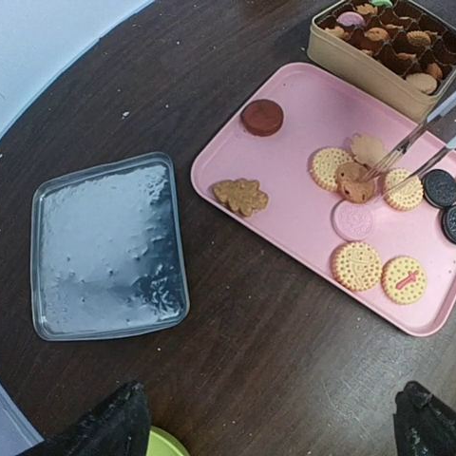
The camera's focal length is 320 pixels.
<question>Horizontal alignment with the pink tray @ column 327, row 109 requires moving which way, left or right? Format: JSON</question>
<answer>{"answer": "right"}</answer>
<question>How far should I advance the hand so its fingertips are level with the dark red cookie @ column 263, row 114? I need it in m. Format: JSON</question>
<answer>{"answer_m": 0.297}</answer>
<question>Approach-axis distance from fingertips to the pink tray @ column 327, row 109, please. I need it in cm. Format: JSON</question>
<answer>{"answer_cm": 32.2}</answer>
